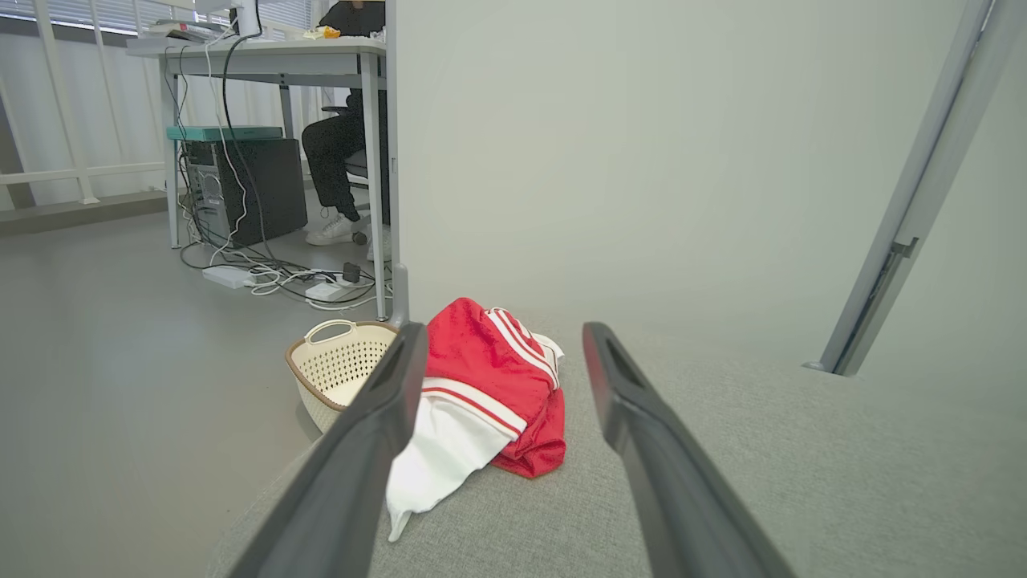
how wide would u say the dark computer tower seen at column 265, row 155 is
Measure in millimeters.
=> 473 mm
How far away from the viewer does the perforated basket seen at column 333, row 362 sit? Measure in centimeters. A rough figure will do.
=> 89 cm
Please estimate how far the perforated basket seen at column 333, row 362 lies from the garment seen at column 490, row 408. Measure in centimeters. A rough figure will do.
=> 71 cm
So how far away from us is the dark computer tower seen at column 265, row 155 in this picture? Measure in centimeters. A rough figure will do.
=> 168 cm
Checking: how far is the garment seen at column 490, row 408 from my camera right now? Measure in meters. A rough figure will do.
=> 0.29 m
